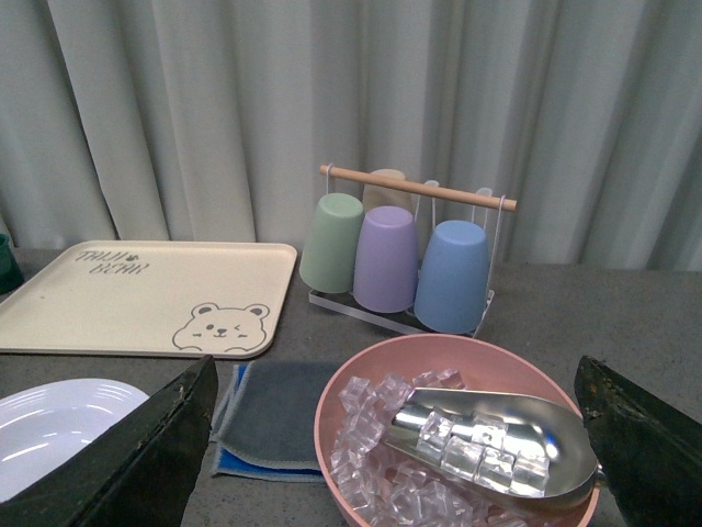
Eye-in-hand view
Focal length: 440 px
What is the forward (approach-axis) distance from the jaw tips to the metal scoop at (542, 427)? Along the gripper's pointing direction, the metal scoop at (542, 427) lies ahead of the fingertips by 13.7 centimeters.
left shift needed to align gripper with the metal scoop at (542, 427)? no
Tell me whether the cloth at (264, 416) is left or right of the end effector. To center on the cloth at (264, 416), the arm must translate left.
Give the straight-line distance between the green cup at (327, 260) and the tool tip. The green cup at (327, 260) sits 42.3 centimeters from the gripper's fingertips.
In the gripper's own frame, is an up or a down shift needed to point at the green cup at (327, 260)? In the gripper frame, the vertical direction toward the green cup at (327, 260) is down.
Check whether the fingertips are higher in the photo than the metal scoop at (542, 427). Yes.
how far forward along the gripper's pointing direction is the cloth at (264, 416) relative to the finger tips The gripper's remaining advance to be level with the cloth at (264, 416) is 22.3 centimeters.
